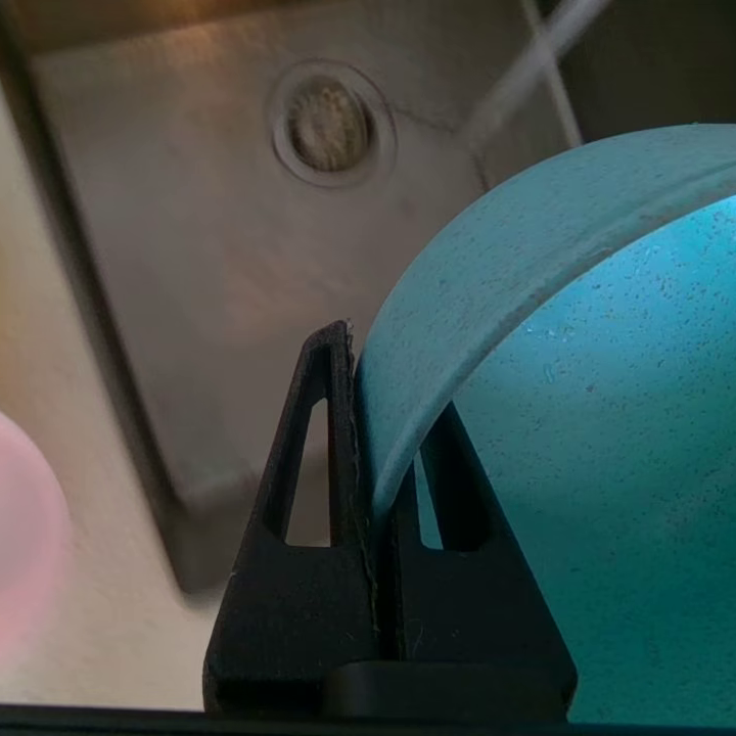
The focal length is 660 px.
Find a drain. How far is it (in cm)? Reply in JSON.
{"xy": [332, 126], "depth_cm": 62.1}
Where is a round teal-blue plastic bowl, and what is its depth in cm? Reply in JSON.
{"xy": [663, 313], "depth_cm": 14.3}
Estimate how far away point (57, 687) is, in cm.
31.1
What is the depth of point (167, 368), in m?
0.559
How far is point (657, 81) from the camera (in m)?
0.552
